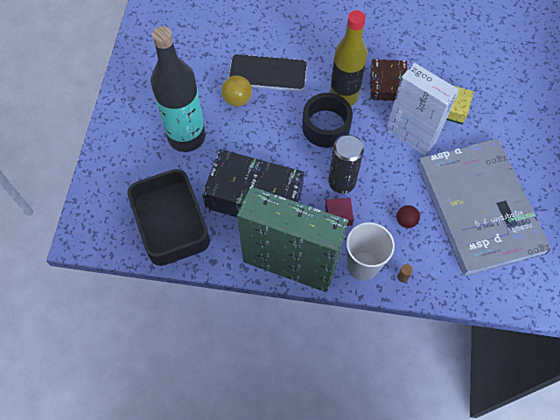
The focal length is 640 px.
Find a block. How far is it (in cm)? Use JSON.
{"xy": [340, 208], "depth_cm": 117.9}
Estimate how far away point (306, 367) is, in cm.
202.3
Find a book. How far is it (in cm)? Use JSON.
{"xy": [482, 207], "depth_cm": 118.3}
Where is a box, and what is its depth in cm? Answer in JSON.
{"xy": [386, 78], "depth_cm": 130.1}
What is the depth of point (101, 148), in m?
1.263
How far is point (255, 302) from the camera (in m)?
2.111
